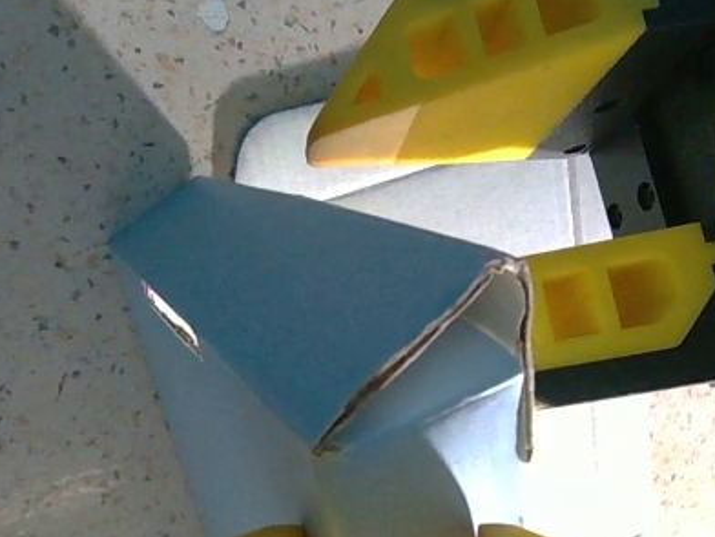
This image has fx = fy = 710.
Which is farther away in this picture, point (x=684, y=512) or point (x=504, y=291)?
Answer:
point (x=684, y=512)
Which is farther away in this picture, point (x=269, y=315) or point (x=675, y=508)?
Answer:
point (x=675, y=508)
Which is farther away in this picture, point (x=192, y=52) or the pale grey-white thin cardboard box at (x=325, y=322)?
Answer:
point (x=192, y=52)
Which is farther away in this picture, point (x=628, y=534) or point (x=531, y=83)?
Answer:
point (x=628, y=534)
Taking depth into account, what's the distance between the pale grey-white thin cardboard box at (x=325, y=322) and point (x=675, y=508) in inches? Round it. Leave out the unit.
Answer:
12
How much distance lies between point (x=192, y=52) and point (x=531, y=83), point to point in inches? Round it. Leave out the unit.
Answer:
4
